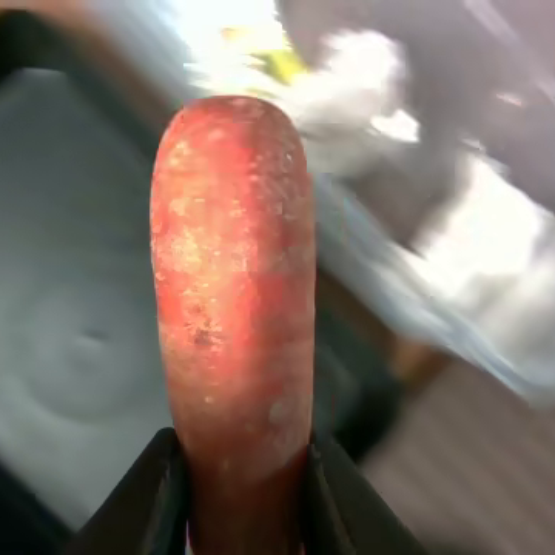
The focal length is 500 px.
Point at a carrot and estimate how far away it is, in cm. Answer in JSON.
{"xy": [230, 191], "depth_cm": 7.4}
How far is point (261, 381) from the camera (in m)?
0.078
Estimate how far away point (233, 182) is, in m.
0.075
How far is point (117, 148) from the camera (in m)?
0.263
